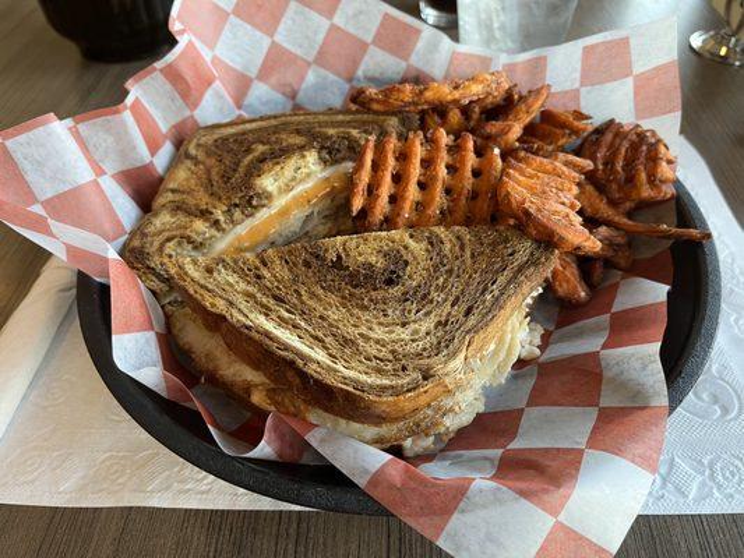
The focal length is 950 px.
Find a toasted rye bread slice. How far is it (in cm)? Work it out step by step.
Pixel: (367, 311)
Endpoints: (205, 322), (540, 283)
Apparent size = √((540 − 205)² + (322 − 283)²) = 337 px
Actual size ≈ 12.8 cm
Distance from the camera = focal length × actual size / apparent size = 950 × 12.8 / 337 = 36.1 cm
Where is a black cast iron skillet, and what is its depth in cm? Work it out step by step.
Pixel: (328, 479)
Endpoints: (144, 428), (713, 317)
Apparent size = √((713 − 144)² + (428 − 317)²) = 580 px
Actual size ≈ 20.5 cm
Distance from the camera = focal length × actual size / apparent size = 950 × 20.5 / 580 = 33.6 cm
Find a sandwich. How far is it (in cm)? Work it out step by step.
Pixel: (330, 283)
Endpoints: (158, 195), (506, 371)
Apparent size = √((506 − 158)² + (371 − 195)²) = 390 px
Actual size ≈ 15.1 cm
Distance from the camera = focal length × actual size / apparent size = 950 × 15.1 / 390 = 36.8 cm
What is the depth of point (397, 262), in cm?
37.2
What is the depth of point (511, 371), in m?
0.38
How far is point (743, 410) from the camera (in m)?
0.37
